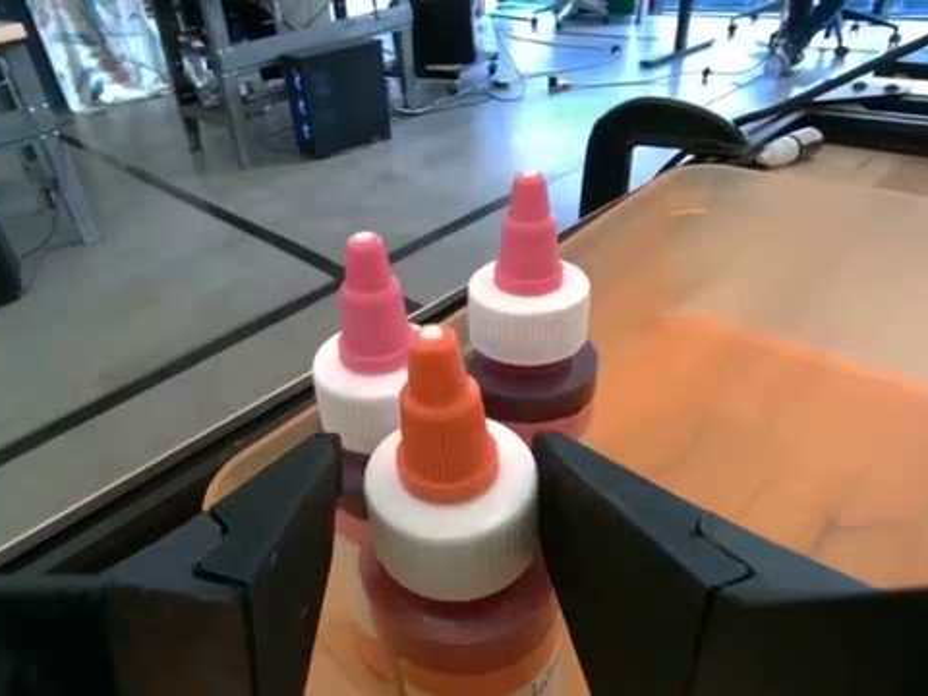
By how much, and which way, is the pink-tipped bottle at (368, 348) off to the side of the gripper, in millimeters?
left: 12 mm
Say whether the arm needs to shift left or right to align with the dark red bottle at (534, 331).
right
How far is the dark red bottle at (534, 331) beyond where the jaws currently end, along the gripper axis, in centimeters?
~2.8 cm
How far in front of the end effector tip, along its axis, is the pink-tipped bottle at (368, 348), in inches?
~0.4 in
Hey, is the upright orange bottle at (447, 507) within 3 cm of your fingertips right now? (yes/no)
yes
